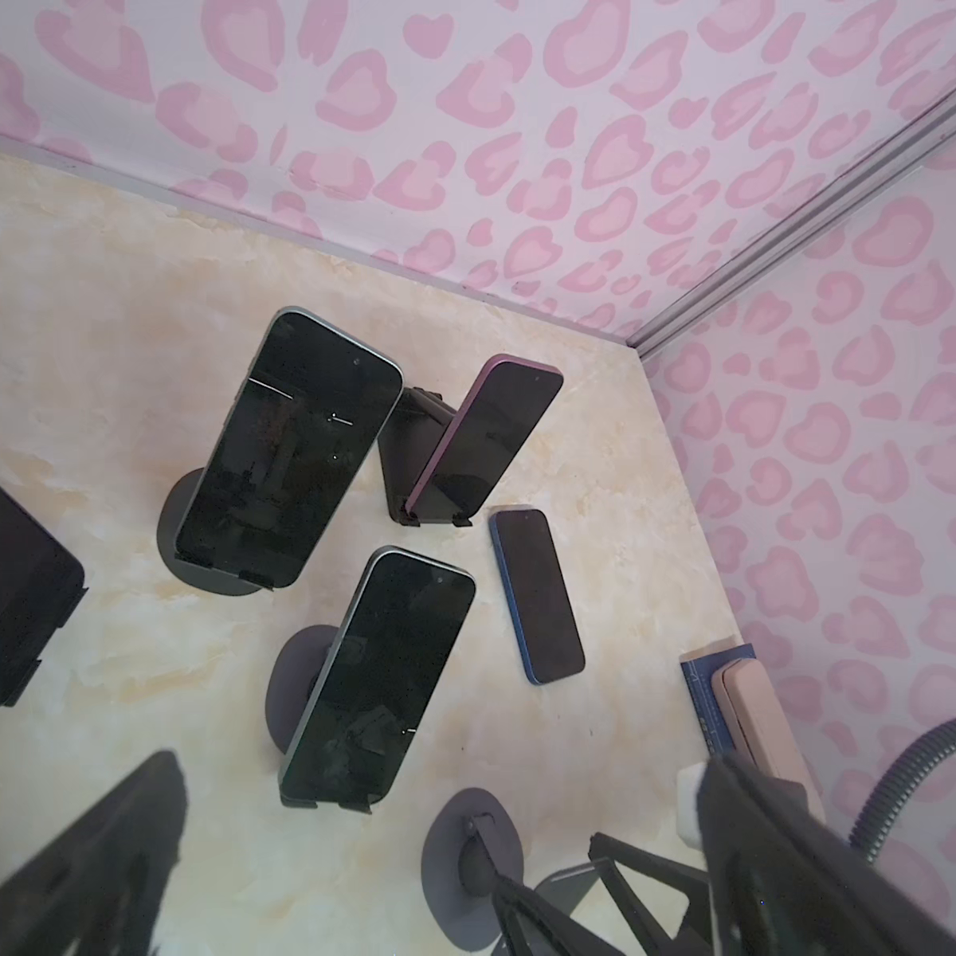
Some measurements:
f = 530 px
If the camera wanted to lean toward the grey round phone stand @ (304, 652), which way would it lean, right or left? left
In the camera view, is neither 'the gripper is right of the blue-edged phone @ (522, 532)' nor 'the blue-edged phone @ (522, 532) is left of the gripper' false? no
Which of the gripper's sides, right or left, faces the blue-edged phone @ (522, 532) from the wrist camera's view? right
